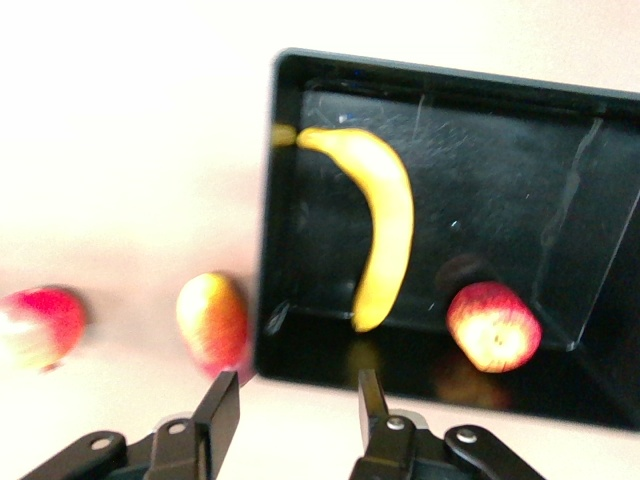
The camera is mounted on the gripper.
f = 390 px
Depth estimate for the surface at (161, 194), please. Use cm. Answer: Its depth is about 36.4 cm.
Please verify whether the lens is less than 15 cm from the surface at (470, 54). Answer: nope
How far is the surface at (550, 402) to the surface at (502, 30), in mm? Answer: Estimated: 301 mm.
